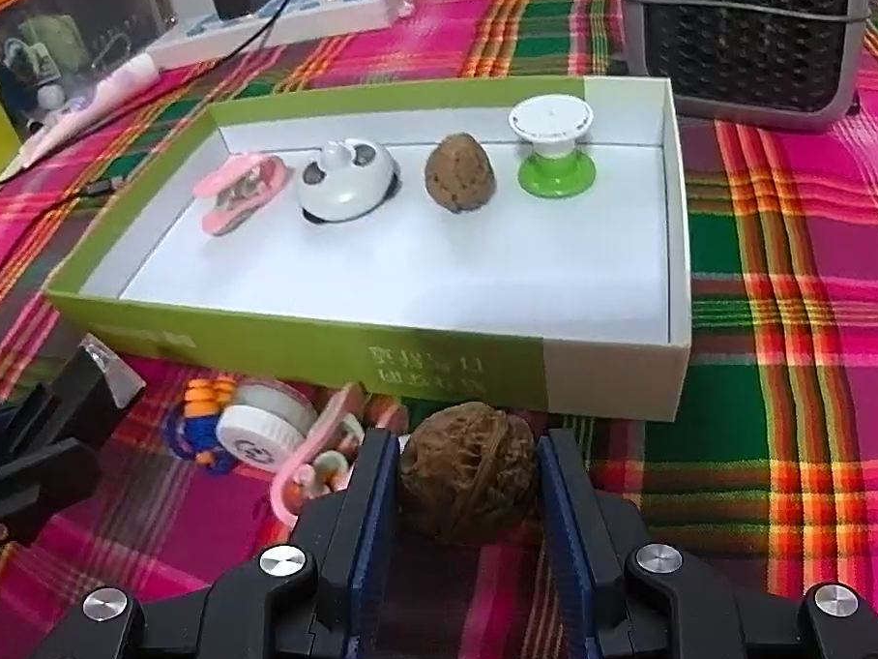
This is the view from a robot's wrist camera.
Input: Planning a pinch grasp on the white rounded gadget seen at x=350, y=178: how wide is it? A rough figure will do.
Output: Maybe 45 millimetres.
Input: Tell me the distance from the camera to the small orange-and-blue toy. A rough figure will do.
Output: 170 millimetres or so.
